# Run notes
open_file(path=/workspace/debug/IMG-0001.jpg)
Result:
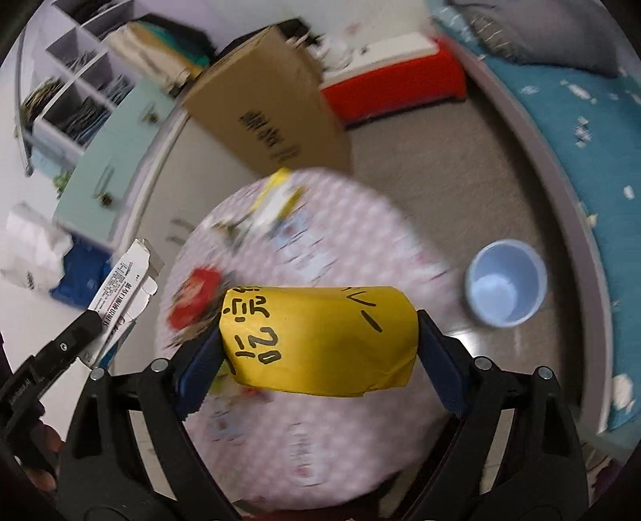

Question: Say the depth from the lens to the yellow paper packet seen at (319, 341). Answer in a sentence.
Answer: Looking through the camera, the yellow paper packet seen at (319, 341) is about 0.093 m away.

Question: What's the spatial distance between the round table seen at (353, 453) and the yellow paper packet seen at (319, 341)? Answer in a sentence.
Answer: Going straight from the round table seen at (353, 453) to the yellow paper packet seen at (319, 341) covers 0.222 m.

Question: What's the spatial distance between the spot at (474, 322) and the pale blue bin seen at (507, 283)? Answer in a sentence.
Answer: Between the spot at (474, 322) and the pale blue bin seen at (507, 283), the distance is 0.188 m.

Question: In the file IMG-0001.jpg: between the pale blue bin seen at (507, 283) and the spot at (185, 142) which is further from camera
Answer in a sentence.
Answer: Of the pale blue bin seen at (507, 283) and the spot at (185, 142), the one sitting further away is the spot at (185, 142).

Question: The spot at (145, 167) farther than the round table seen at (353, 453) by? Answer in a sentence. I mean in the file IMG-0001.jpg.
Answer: How much farther the spot at (145, 167) is than the round table seen at (353, 453) from the camera: 0.559 m.

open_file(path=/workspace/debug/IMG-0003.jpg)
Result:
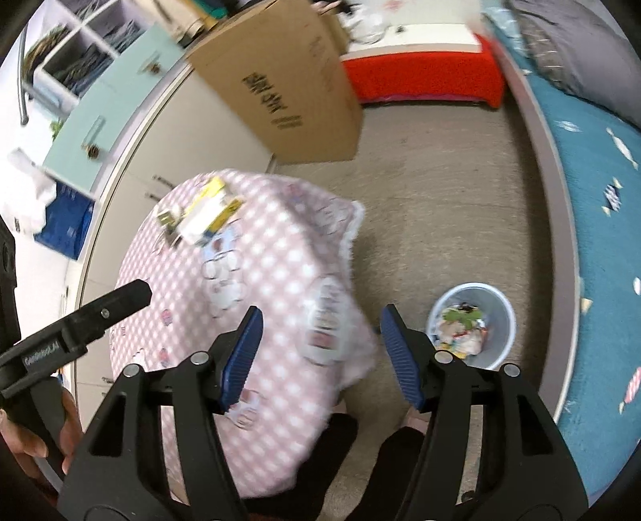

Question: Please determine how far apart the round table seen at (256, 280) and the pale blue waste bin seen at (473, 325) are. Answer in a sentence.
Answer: The round table seen at (256, 280) and the pale blue waste bin seen at (473, 325) sit about 0.700 m from each other.

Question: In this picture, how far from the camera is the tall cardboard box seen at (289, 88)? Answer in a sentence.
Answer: The tall cardboard box seen at (289, 88) is at a depth of 0.806 m.

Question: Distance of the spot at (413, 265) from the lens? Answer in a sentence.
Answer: The spot at (413, 265) has a depth from the camera of 0.894 m.

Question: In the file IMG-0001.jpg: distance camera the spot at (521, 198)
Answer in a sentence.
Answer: In camera coordinates, the spot at (521, 198) has a depth of 0.803 m.

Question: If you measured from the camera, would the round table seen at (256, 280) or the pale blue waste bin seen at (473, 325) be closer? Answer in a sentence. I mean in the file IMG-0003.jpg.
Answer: Between the round table seen at (256, 280) and the pale blue waste bin seen at (473, 325), the one more in the foreground is the round table.

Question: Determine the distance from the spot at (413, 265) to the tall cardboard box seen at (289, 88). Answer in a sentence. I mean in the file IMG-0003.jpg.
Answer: The spot at (413, 265) and the tall cardboard box seen at (289, 88) are 0.836 m apart.

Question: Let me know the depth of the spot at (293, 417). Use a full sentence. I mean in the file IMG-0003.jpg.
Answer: The camera's distance to the spot at (293, 417) comes out to 0.200 m.

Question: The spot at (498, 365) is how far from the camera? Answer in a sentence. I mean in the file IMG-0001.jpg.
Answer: In camera coordinates, the spot at (498, 365) has a depth of 0.642 m.

